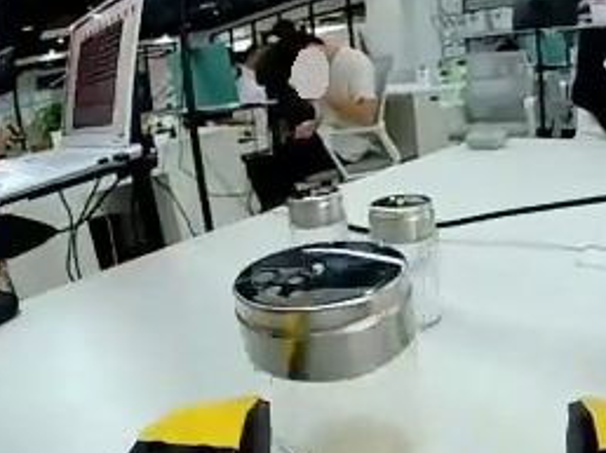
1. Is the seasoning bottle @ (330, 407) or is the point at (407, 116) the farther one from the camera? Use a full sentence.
Depth comparison of the seasoning bottle @ (330, 407) and the point at (407, 116): the farther is the point at (407, 116).
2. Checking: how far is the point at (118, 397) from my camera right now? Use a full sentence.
The camera is separated from the point at (118, 397) by 0.306 m.
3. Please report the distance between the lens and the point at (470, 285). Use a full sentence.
The camera's distance to the point at (470, 285) comes out to 0.378 m.
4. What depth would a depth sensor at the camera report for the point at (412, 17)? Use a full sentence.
From the lens, the point at (412, 17) is about 5.533 m away.
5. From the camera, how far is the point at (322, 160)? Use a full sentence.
The point at (322, 160) appears at a camera distance of 2.264 m.
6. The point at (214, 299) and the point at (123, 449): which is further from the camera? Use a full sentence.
Looking at the point at (214, 299) and the point at (123, 449), the one further back is the point at (214, 299).
